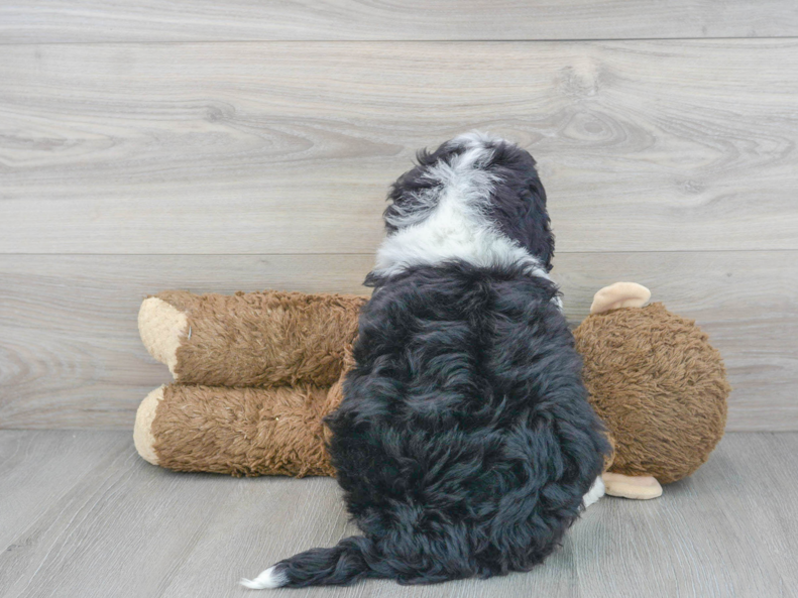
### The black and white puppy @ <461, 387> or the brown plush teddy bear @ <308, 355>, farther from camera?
brown plush teddy bear

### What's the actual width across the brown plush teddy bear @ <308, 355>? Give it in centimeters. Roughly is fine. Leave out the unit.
15

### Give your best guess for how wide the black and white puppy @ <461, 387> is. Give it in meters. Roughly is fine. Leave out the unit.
0.17

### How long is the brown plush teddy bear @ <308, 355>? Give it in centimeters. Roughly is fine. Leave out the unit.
49

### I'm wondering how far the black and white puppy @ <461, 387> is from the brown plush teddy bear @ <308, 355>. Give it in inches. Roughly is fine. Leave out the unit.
8

